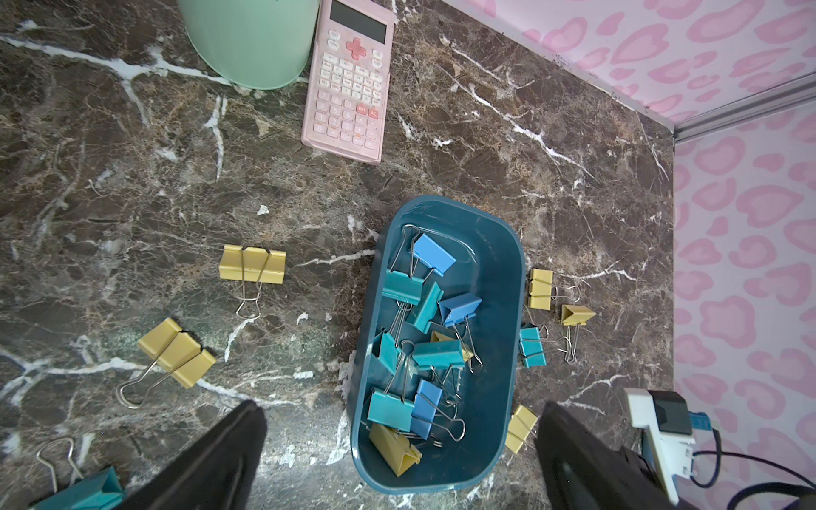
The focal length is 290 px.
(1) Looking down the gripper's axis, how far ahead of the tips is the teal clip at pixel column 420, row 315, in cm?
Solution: That'd be 18.3 centimetres.
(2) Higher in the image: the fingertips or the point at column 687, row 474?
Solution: The fingertips are higher in the image.
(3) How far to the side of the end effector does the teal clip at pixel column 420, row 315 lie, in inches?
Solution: Roughly 0.9 inches to the right.
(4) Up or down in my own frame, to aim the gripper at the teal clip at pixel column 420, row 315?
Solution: It's down.
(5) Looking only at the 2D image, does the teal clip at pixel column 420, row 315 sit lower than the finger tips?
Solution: No.
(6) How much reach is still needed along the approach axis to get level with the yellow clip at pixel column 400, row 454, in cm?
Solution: Approx. 8.8 centimetres.
